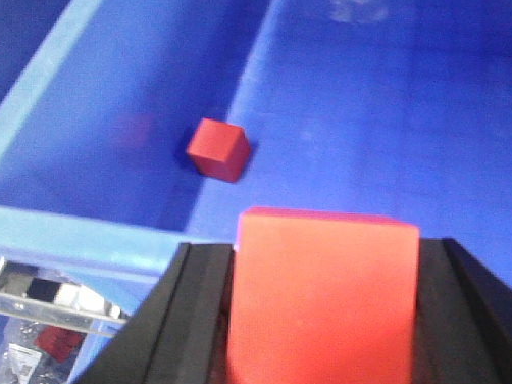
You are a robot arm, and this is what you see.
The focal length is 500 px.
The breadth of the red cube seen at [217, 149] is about 5.0 centimetres.
